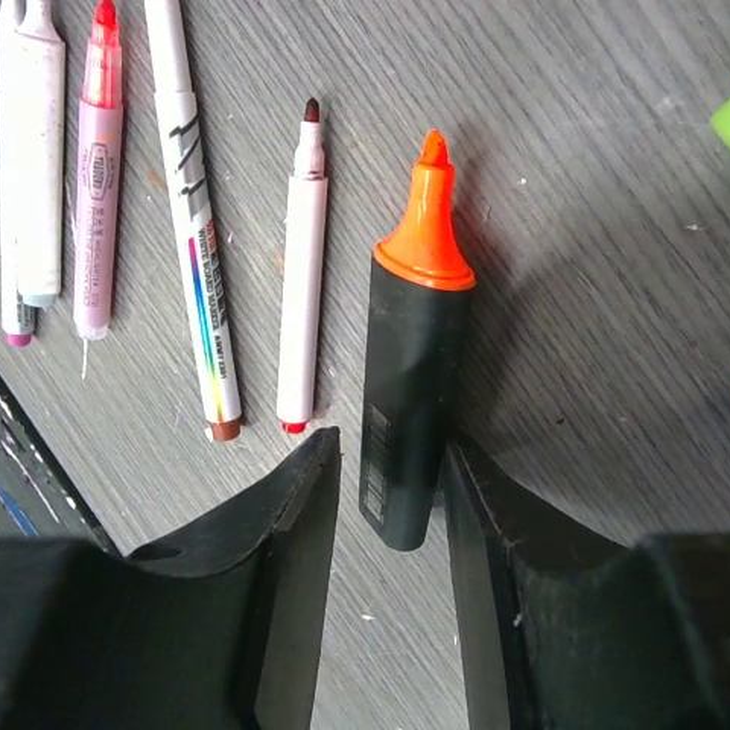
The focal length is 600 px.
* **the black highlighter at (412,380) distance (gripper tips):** 27 millimetres
